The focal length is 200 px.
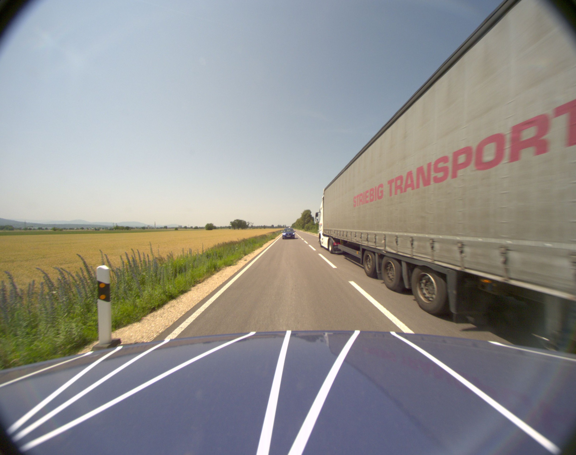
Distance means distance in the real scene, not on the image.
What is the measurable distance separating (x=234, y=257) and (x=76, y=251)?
61.9ft

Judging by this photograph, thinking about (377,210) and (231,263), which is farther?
(231,263)

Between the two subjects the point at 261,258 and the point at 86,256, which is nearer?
the point at 261,258

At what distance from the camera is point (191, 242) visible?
29.9 metres

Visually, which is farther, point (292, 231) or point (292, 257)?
point (292, 231)

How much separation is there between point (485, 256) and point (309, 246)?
1471 cm

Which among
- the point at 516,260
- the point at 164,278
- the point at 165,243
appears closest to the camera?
the point at 516,260

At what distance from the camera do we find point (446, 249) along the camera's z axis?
2.94m

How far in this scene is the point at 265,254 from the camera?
12.8m

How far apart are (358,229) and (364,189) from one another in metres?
1.36

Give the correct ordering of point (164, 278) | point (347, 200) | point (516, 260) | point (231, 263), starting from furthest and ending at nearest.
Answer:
point (231, 263) → point (347, 200) → point (164, 278) → point (516, 260)

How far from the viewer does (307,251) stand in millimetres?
13714

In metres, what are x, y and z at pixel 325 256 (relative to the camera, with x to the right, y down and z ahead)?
(2.08, 1.52, 11.53)

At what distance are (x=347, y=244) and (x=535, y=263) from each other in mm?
6403

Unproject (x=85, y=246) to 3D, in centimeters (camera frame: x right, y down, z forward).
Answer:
(-2449, 206, 2436)

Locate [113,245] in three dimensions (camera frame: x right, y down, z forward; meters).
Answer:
(-22.93, 2.03, 26.45)

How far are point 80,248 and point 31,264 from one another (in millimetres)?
12707

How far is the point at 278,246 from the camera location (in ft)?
59.9

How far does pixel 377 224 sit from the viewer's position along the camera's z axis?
522 cm

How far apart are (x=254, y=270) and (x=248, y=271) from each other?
10.1 inches

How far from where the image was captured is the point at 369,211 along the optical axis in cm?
576

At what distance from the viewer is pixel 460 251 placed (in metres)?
2.68

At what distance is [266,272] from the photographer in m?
7.68
